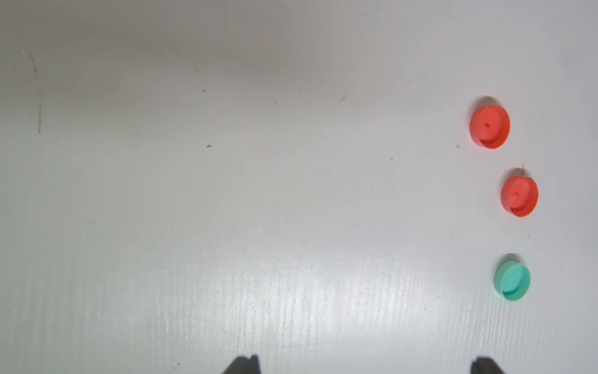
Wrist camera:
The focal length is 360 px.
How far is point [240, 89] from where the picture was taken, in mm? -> Its depth is about 193 millimeters.
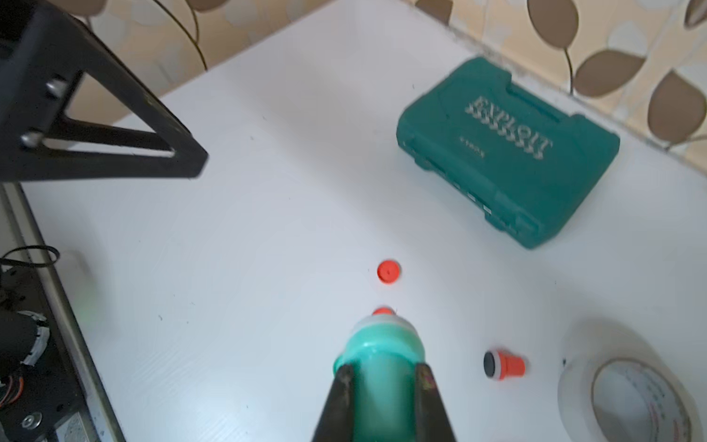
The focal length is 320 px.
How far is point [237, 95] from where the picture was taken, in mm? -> Its depth is about 555 millimeters.
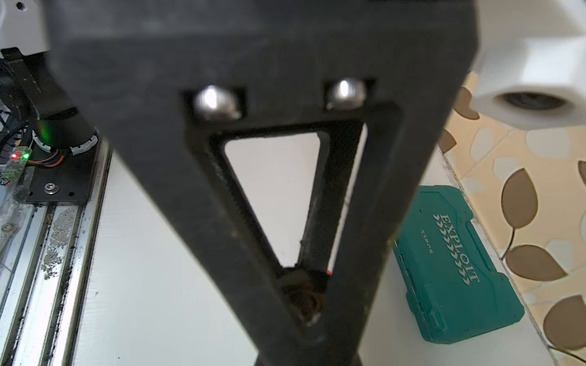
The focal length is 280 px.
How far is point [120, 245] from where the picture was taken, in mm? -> Its depth is about 365 millimeters.
